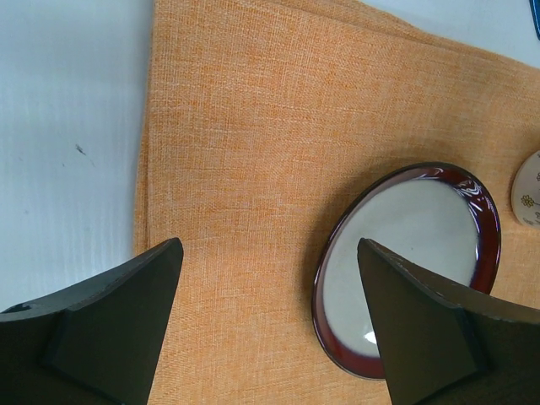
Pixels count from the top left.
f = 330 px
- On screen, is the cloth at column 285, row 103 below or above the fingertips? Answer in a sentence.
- The cloth at column 285, row 103 appears above the fingertips in the image.
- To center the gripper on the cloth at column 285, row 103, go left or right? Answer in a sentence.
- Relative to the gripper, the cloth at column 285, row 103 is on the right.
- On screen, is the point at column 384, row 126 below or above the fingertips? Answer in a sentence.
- In the image, the point at column 384, row 126 is above the fingertips.
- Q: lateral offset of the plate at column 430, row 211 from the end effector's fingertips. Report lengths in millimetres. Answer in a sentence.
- To be in line with the plate at column 430, row 211, the fingertips should slide 143 mm right.
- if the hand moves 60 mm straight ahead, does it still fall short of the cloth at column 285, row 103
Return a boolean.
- true
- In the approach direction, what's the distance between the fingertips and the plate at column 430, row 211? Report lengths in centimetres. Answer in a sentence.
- Projected onto the approach axis, the distance from the fingertips to the plate at column 430, row 211 comes to 10.2 cm.
